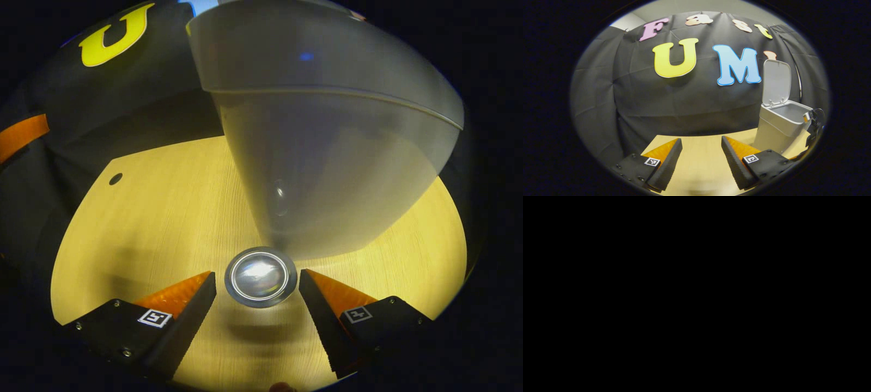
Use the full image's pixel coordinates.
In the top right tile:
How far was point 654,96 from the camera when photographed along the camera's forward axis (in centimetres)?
55.7

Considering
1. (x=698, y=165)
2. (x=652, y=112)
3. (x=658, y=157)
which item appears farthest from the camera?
(x=652, y=112)

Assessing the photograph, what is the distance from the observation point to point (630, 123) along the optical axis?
24.24 inches

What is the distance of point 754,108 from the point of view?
1.775 ft

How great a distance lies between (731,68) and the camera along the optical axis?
507mm

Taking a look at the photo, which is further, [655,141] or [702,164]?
[655,141]

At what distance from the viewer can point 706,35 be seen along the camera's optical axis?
18.69 inches

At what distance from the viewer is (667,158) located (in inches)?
2.91

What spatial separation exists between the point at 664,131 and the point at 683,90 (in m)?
0.393

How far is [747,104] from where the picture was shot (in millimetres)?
538

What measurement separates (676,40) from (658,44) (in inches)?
5.63

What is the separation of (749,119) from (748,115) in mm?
38

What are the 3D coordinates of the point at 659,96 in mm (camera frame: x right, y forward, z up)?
(-256, 555, 24)

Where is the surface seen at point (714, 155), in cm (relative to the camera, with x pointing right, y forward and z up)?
(9.1, 36.9, -33.4)

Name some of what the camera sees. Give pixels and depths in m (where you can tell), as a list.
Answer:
- bin (778, 131)
- pale wooden table (699, 155): 0.384 m

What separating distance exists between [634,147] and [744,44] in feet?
5.232

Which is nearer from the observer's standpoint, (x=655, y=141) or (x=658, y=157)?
(x=658, y=157)

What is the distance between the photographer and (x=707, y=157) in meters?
0.355
